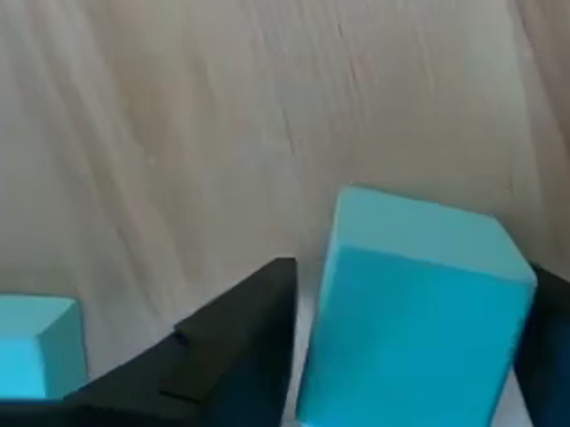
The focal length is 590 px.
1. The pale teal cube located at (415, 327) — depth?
8.0 cm.
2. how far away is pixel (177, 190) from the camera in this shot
10.5 cm.
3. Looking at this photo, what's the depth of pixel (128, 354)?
11.7 cm.
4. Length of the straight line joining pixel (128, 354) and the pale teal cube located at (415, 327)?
6.1 cm.
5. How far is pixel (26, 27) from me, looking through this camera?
10.0 cm.
